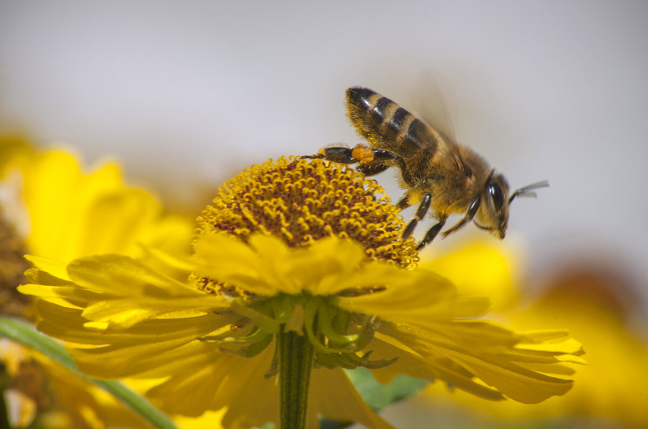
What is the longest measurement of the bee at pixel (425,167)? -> 14 mm.
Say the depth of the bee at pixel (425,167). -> 70 mm.
